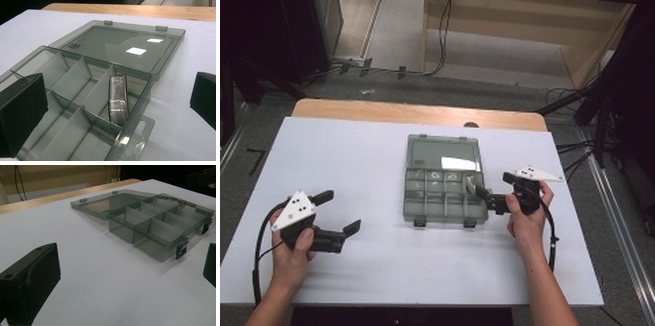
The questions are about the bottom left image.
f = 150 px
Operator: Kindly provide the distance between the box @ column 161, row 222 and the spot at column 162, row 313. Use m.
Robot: 0.149 meters
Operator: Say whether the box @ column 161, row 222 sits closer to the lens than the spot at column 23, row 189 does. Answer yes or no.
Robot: yes
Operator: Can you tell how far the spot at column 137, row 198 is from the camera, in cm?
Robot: 42.6 centimeters
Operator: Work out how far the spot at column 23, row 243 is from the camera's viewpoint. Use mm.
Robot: 256 millimeters
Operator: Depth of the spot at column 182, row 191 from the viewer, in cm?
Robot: 51.6 centimeters
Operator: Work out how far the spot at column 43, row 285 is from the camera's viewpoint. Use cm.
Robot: 7.4 centimeters
